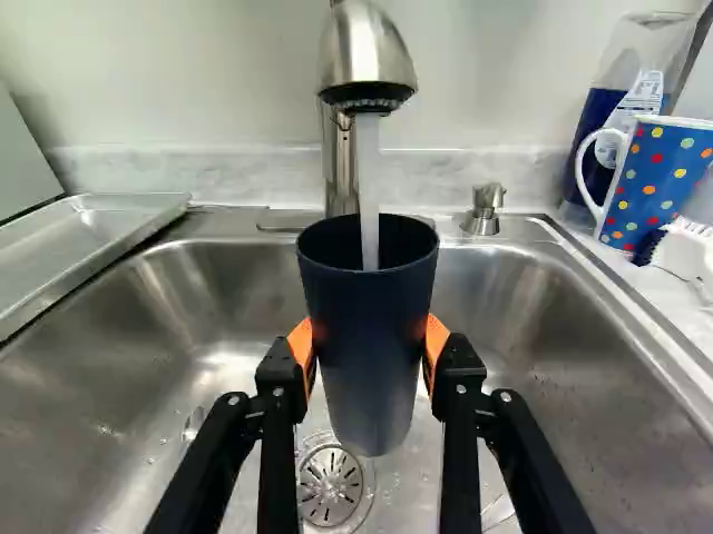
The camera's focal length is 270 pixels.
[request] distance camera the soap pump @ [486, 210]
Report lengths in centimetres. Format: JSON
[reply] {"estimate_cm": 35.4}
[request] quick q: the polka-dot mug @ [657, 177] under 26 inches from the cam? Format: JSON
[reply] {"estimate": true}
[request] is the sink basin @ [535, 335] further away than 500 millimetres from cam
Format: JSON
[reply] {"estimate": false}
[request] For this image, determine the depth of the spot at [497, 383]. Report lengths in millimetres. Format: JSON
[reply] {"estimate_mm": 384}
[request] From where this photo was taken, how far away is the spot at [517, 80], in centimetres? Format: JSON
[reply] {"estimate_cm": 36.2}
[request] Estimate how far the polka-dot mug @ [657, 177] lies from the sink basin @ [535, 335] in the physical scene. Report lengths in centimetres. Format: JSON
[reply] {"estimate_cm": 21.0}
